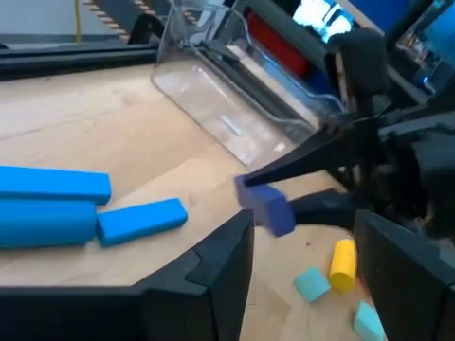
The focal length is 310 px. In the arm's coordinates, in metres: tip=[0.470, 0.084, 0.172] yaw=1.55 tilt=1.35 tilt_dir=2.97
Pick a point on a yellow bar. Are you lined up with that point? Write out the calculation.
Yellow bar: pixel (343, 265)
Spot straight below the gripper: below the image
Error right in the image ≈ 0.178 m
Error up in the image ≈ 0.149 m
Image right, in the arm's axes = (cos(yaw), sin(yaw)) = (cos(1.55), sin(1.55)) = (0.021, 1.000)
Image up, in the arm's axes = (-sin(yaw), cos(yaw)) = (-1.000, 0.021)
Move = error right * image right + error up * image up = 0.178 * (0.021, 1.000) + 0.149 * (-1.000, 0.021) = (-0.145, 0.181) m
Target = tip + move = (0.470, 0.084) + (-0.145, 0.181) = (0.325, 0.265) m
Length of the move = sqrt((-0.145)^2 + 0.181^2) = 0.232 m
Lined up (within 0.02 m)? 0.232 >= 0.02, so no
